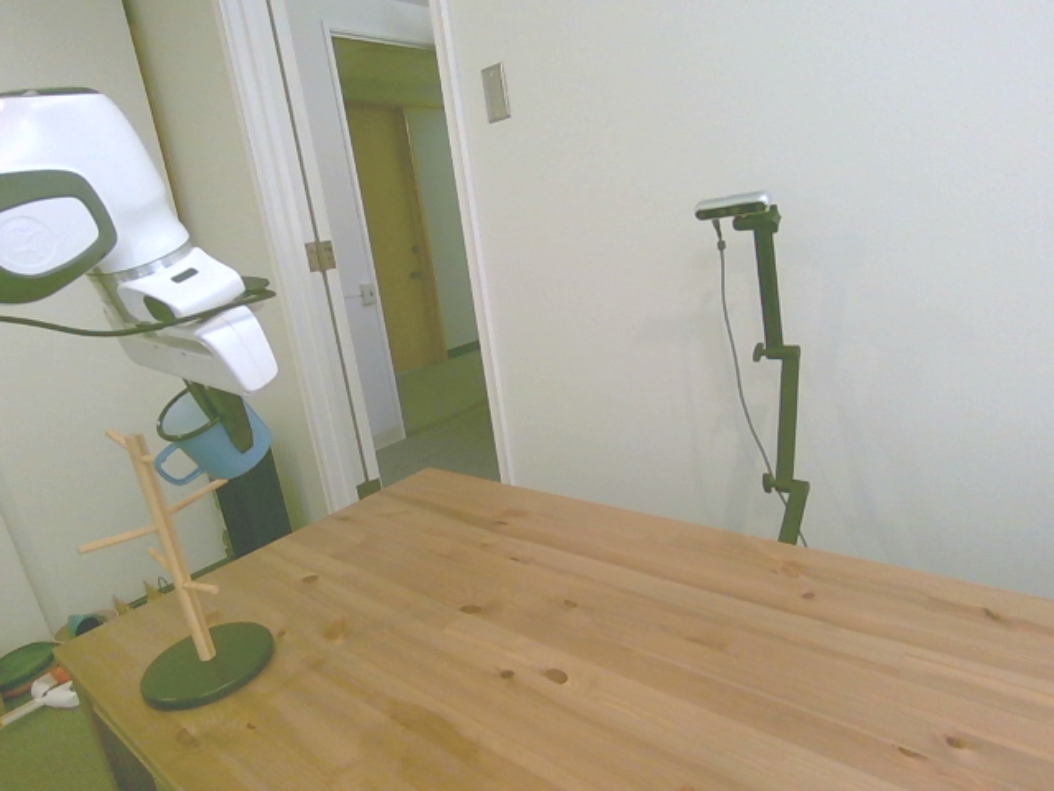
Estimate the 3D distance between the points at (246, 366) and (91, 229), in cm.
15.0
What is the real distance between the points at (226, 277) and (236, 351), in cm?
6.3
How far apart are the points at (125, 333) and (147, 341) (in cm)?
3.5
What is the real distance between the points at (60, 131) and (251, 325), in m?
0.188
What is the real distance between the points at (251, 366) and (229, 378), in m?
0.026
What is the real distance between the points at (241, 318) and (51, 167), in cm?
16.5
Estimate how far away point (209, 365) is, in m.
0.581
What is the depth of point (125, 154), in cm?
50.5
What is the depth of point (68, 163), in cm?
47.6
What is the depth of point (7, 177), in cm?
44.2
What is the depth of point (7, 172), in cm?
44.6
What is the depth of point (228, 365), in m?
0.554
